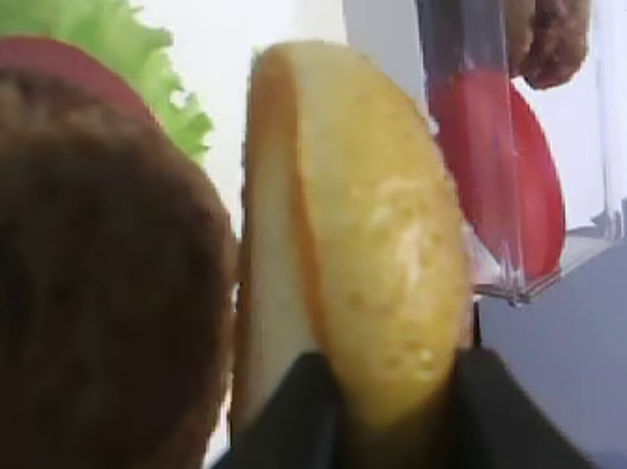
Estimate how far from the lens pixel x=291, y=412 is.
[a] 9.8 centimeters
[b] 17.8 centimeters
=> a
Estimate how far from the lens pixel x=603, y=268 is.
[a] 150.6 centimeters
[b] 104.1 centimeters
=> a
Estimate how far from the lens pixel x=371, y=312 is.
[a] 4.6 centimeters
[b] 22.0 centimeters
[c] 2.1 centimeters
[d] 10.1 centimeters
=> d
